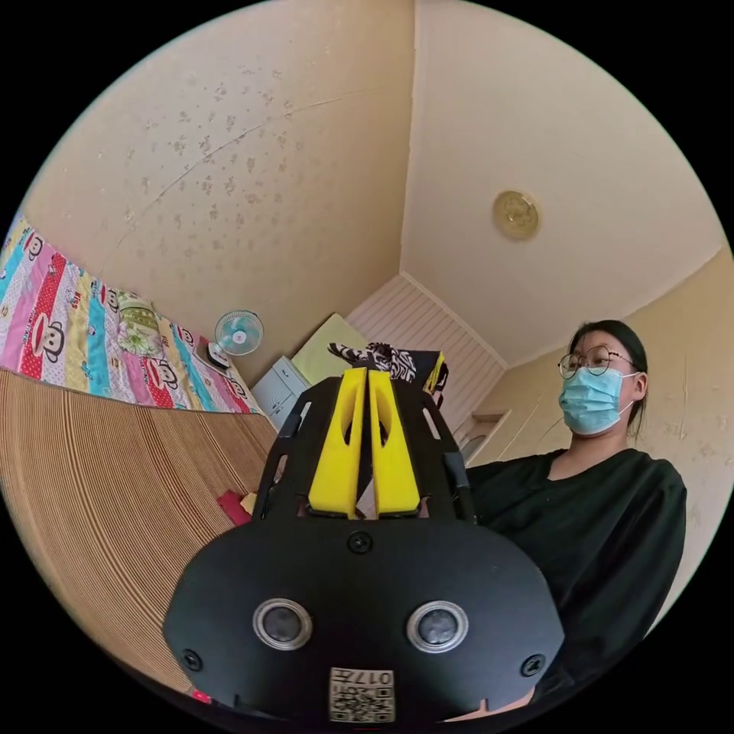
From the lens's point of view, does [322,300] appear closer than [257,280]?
No

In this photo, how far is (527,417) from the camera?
164.3cm

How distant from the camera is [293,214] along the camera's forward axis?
1.347m

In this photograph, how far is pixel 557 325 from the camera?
1.884m

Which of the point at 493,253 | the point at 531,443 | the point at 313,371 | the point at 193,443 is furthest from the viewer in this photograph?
the point at 313,371

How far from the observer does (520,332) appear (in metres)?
2.453

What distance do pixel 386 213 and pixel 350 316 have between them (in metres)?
1.628

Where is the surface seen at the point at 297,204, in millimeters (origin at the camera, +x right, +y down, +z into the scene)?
(-586, -1321, 1293)

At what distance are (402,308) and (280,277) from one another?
210.5 cm

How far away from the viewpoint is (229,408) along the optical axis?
116.8 cm

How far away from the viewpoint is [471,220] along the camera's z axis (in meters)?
1.861

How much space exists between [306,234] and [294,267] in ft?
1.099

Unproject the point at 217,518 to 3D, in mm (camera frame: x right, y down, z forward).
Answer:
(-511, 469, 501)

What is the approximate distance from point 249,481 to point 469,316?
3.364 metres

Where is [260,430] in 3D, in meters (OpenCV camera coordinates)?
(-0.741, 0.361, 1.280)

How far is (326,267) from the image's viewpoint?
7.119ft

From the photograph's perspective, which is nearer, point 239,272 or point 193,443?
point 193,443

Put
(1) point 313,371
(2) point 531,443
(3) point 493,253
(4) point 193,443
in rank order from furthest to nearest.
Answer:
1. (1) point 313,371
2. (3) point 493,253
3. (2) point 531,443
4. (4) point 193,443

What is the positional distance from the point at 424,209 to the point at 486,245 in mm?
898

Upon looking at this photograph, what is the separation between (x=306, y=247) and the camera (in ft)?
5.649

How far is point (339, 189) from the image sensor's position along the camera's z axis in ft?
4.738

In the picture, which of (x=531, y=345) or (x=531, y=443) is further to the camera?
(x=531, y=345)

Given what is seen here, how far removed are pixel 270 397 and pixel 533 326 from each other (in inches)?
134.76
